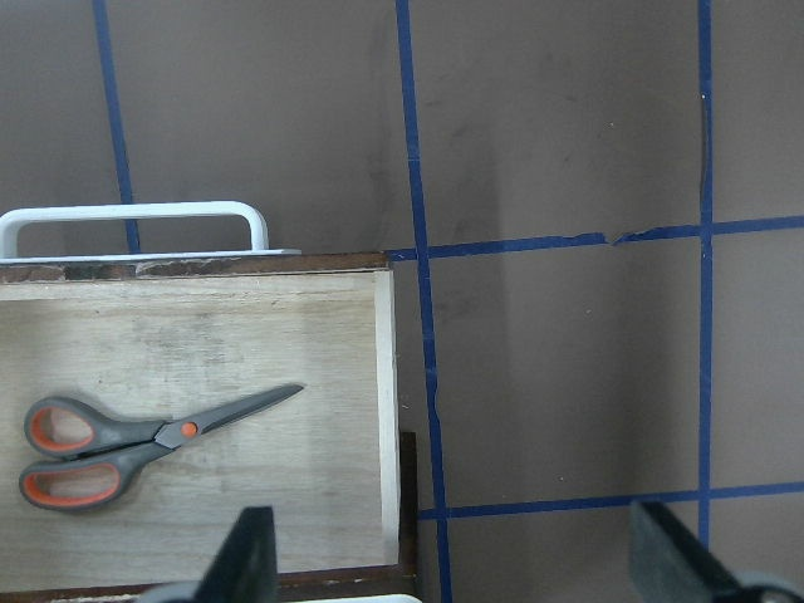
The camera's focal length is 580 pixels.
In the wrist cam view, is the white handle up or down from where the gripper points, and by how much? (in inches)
That's 3.5 inches up, gripper frame.
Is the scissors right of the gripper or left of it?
It's left for the scissors.
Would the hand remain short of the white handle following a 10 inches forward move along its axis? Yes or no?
no
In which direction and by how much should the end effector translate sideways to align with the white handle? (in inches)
10.0 inches left.
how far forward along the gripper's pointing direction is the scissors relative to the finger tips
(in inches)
About 8.8 inches along the axis.
